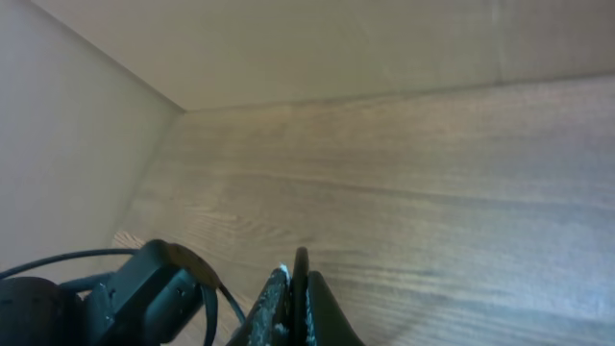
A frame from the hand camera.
Question: In this picture, how far from the camera is the point at [350, 173]? In mm, please.
Answer: 485

Question: Tell me the distance between the point at [405, 267] and the point at [350, 173]. In mm, please.
Answer: 166

Question: Please tell me the depth of the point at [206, 89] as seen from the camera. In mm, please.
Answer: 764

Question: For this image, determine the depth of the point at [326, 219]. In mm, please.
Answer: 473

Question: Along the viewing direction, how far away is the point at [557, 176]? In mm, please.
Answer: 325

Question: Need depth of the point at [18, 120] from the camera. In mm, please.
Answer: 707

